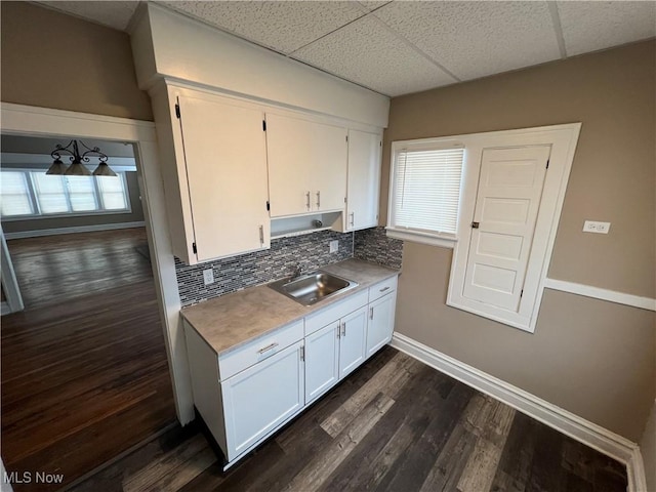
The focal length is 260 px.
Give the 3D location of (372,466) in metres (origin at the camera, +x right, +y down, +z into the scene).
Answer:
(0.29, 1.42, 1.68)

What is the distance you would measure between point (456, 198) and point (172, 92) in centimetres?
206

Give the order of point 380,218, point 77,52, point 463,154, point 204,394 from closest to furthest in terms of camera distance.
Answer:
point 77,52, point 204,394, point 463,154, point 380,218

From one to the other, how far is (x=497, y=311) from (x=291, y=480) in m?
1.89

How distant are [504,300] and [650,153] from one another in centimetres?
118

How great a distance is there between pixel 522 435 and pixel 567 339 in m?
0.77

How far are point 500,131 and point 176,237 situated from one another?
7.51 feet

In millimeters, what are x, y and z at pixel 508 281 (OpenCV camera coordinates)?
(1384, 270, 1994)

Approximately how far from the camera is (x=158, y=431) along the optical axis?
1.89m

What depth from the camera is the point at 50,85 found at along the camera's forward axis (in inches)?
46.1

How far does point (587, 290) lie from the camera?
1686 mm

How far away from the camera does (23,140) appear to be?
17.8 ft

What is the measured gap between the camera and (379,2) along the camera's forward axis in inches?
42.8

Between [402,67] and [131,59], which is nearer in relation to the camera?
[131,59]

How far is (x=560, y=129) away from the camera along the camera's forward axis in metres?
1.65

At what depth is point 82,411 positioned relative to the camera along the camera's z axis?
2.06m

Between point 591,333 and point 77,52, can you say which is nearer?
point 77,52

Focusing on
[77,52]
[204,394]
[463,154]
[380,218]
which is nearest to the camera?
[77,52]

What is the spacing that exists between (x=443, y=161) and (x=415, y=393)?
1994 mm

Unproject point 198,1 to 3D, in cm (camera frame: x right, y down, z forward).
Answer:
(-54, -102, 109)

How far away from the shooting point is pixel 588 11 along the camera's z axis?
3.67 feet

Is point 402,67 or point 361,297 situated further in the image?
point 361,297

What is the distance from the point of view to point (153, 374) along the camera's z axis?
2.46 meters
